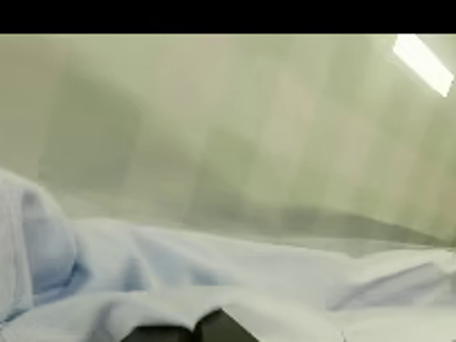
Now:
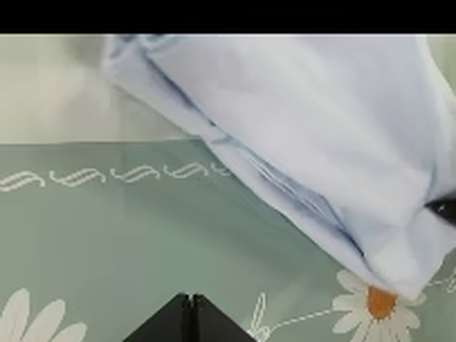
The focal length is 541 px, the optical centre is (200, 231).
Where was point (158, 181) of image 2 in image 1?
out of view
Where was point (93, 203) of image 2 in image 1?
out of view
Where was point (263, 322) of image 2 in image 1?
out of view
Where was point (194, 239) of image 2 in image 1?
out of view
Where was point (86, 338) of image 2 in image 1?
out of view
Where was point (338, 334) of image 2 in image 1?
out of view
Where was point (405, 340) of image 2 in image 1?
out of view
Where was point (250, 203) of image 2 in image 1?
out of view
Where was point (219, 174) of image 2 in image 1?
out of view
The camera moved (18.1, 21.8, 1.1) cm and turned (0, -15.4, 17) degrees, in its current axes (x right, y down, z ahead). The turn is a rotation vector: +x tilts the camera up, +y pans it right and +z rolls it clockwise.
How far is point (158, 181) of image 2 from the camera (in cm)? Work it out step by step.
Same point in image 1: out of view, so can't triangulate
Depth ≈ 32.0 cm
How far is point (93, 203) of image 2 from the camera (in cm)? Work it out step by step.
Same point in image 1: out of view, so can't triangulate
Depth ≈ 29.8 cm
